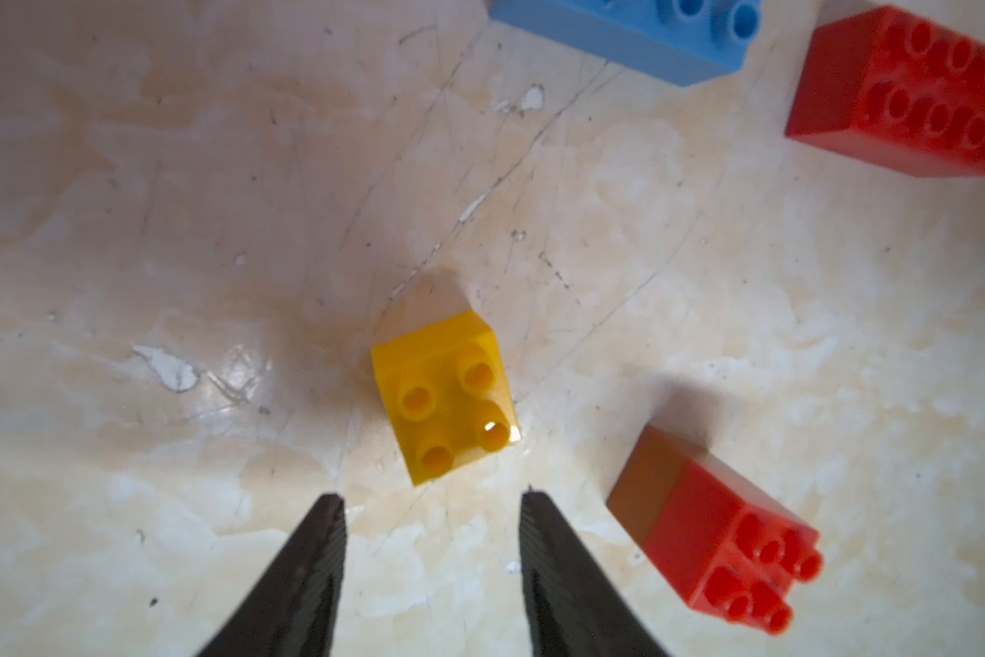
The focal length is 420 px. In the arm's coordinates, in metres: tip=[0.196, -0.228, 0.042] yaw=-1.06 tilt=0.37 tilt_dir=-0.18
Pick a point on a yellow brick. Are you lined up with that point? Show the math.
Yellow brick: pixel (438, 371)
Going straight down, the gripper lands at: (420, 485)
Error right in the picture ~ 0.005 m
Error up in the picture ~ 0.026 m
Picture right, in the arm's axes = (cos(yaw), sin(yaw)) = (cos(-1.06), sin(-1.06)) = (0.489, -0.872)
Picture up, in the arm's axes = (-sin(yaw), cos(yaw)) = (0.872, 0.489)
Move = error right * picture right + error up * picture up = 0.005 * (0.489, -0.872) + 0.026 * (0.872, 0.489) = (0.025, 0.008) m
Goal = tip + move = (0.196, -0.228) + (0.025, 0.008) = (0.221, -0.220) m
Distance to move = sqrt(0.025**2 + 0.008**2) = 0.026 m
Lined up (within 0.02 m)? 0.026 >= 0.02, so no
